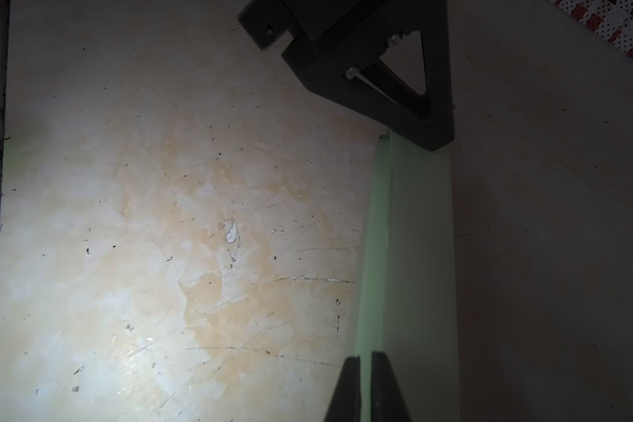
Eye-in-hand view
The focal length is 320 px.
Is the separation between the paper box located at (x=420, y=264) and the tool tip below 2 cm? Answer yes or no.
no
